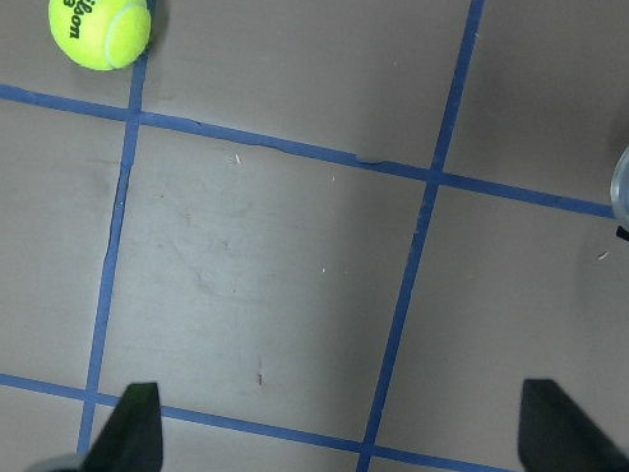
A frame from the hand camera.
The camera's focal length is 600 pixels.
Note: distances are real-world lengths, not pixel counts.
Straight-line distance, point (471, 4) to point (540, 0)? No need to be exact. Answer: about 5 centimetres
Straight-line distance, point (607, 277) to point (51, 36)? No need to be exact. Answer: about 47 centimetres
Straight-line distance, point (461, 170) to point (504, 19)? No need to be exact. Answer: about 11 centimetres
